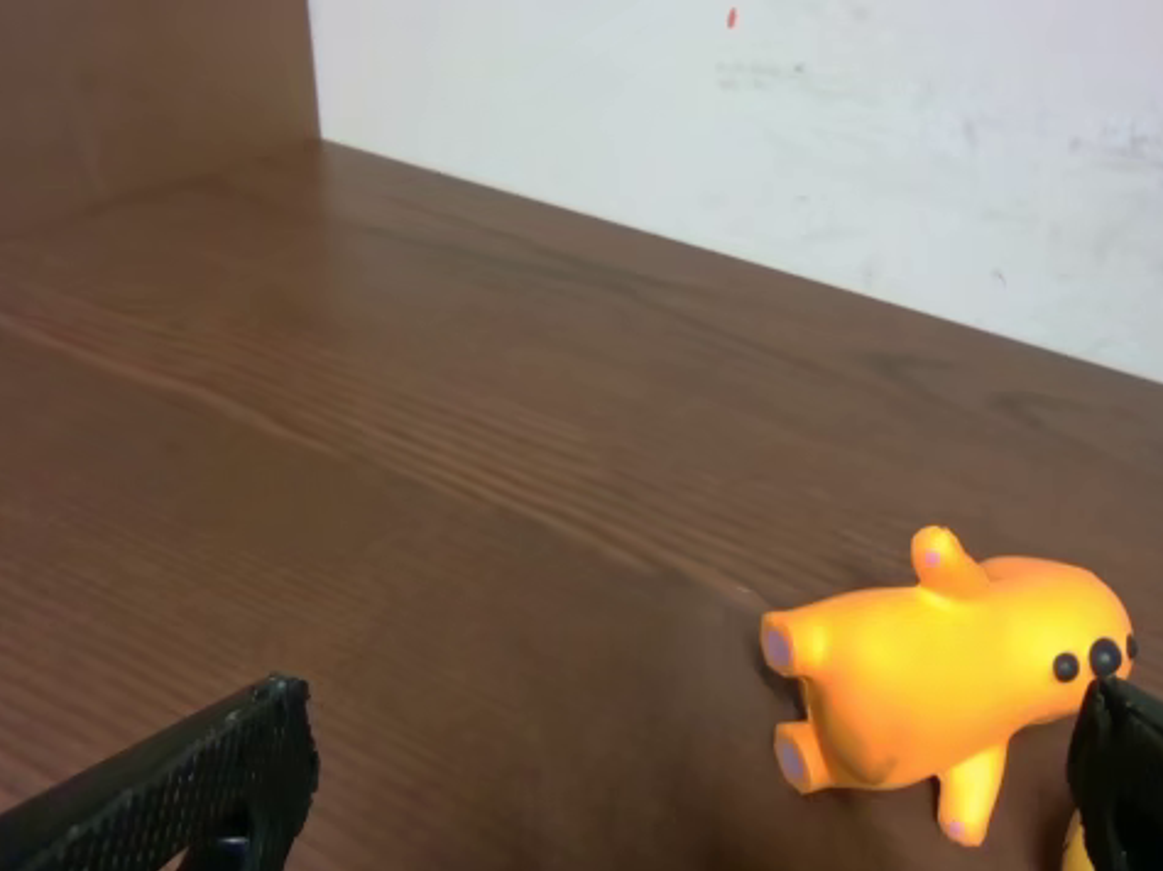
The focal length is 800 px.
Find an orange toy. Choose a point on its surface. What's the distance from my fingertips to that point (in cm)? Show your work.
Where the fingertips would meet: at (674, 723), depth ≈ 9.5 cm
Orange toy: at (956, 659), depth ≈ 24.6 cm
Ahead = object depth − fingertip depth = 24.6 − 9.5 = 15.1 cm
Right of the fingertips ≈ 8.6 cm
Down from the fingertips ≈ 3.4 cm
Total distance = √(ahead² + right² + down²) = √(15.1² + 8.6² + 3.4²) = 17.7 cm
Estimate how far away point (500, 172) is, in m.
0.662
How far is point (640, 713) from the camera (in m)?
0.286
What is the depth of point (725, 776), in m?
0.270
